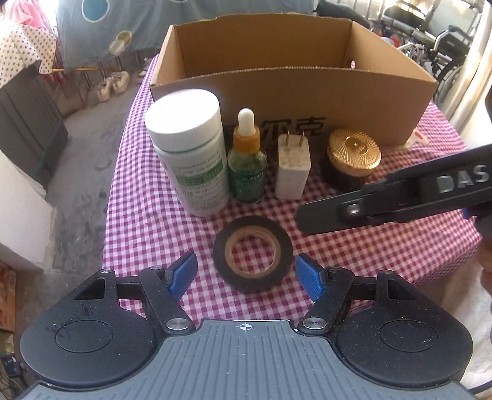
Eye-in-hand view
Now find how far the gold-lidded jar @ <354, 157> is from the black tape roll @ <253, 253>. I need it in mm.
Roughly 125 mm.
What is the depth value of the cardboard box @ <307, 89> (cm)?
Roughly 17.3 cm.
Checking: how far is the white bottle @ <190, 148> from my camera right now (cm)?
Roughly 13.7 cm.
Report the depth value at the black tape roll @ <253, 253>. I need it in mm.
Roughly 187 mm.
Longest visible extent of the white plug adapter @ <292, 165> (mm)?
Roughly 61 mm.
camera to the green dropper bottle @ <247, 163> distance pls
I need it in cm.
Roughly 17.3 cm.
